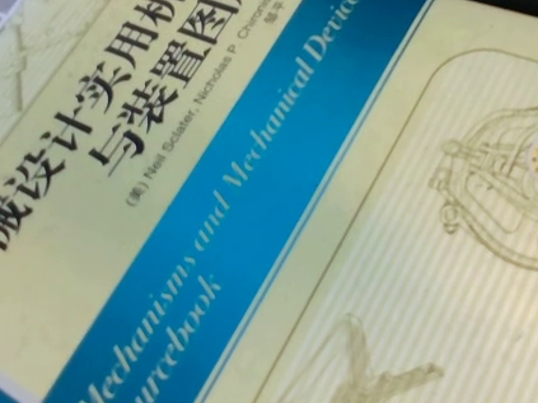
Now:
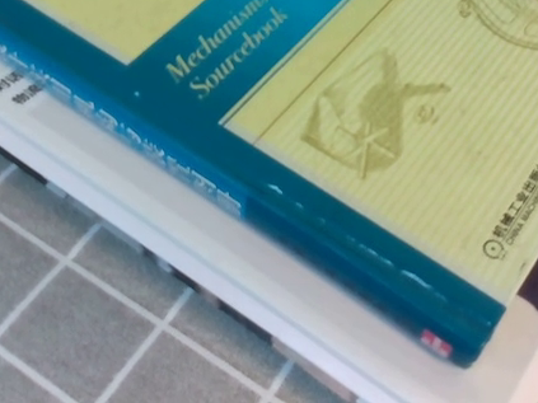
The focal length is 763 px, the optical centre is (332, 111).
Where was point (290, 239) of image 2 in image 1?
out of view
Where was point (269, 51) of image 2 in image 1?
[200, 352]
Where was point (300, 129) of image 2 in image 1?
out of view
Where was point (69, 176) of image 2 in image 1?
out of view
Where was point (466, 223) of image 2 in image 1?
out of view
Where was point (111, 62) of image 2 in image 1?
out of view
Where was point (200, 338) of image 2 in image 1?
out of view
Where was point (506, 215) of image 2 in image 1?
out of view
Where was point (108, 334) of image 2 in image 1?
out of view
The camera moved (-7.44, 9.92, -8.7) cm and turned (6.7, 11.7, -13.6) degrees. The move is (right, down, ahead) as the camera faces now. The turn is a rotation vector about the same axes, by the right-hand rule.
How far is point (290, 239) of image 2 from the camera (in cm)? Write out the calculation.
Same point in image 1: out of view, so can't triangulate
Depth: about 24.9 cm
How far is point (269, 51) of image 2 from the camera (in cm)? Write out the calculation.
Same point in image 1: (200, 352)
Lens distortion: small
With the camera's turn undone = (200, 352) rotated by (-6.7, -11.7, 13.6) degrees = (-50, 412)
Disparity in y = 412 - 51 = 361 px
Pixels from centre = 412 - 111 = 301 px
Depth = (focal length * move down - pixels from centre * move ahead) / disparity = (763 * 9.92 - 301 * (-8.7)) / 361 = (7568.96 - (-2618.7)) / 361 = 10187.66 / 361 = 28.2 cm
